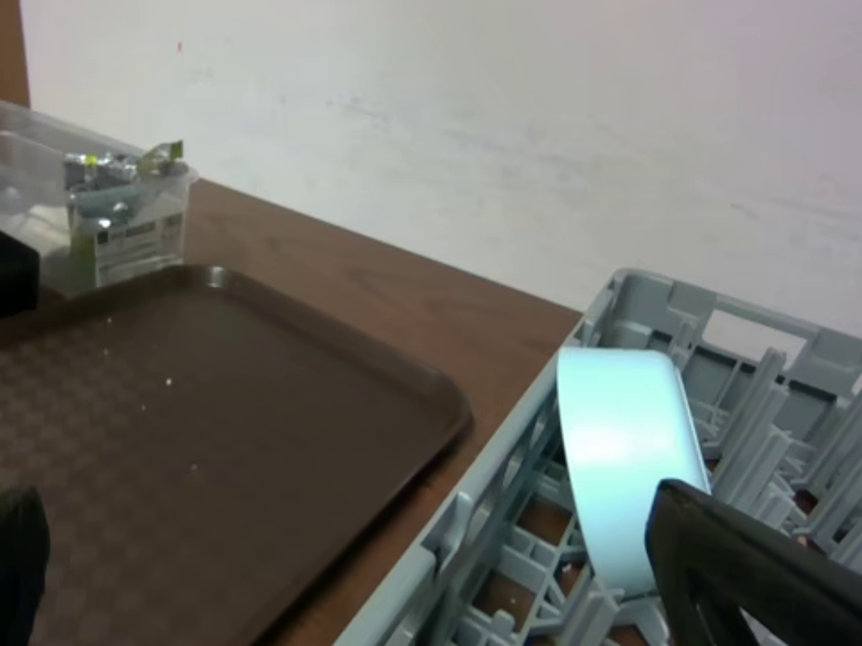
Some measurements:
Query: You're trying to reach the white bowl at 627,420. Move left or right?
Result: right
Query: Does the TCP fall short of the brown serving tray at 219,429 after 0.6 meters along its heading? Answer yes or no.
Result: no
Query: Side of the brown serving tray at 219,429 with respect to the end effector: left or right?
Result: left
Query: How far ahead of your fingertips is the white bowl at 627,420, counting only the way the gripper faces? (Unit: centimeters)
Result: 12.5 centimeters
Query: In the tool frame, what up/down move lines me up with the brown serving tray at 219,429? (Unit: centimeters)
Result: down: 14.4 centimeters
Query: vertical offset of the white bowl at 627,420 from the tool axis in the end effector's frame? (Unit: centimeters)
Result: down: 6.3 centimeters
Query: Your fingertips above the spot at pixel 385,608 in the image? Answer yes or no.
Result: yes
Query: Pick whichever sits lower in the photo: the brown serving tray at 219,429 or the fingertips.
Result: the fingertips
